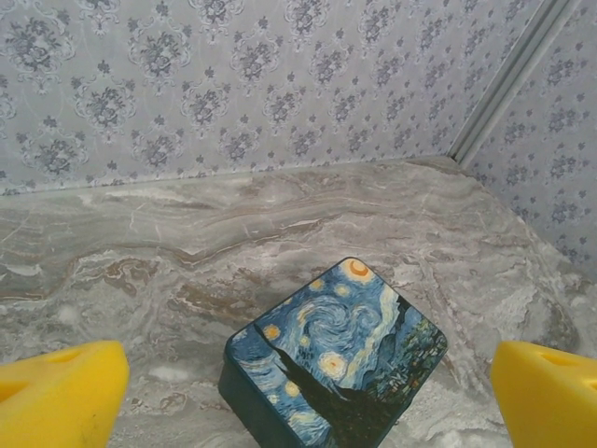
The alignment correction needed for the starry-night box at (324, 371) in the gripper frame is 0.01 metres to the right and 0.15 metres down.
The along-axis distance from the fingertips to the starry-night box at (324, 371) works out to 0.14 metres.
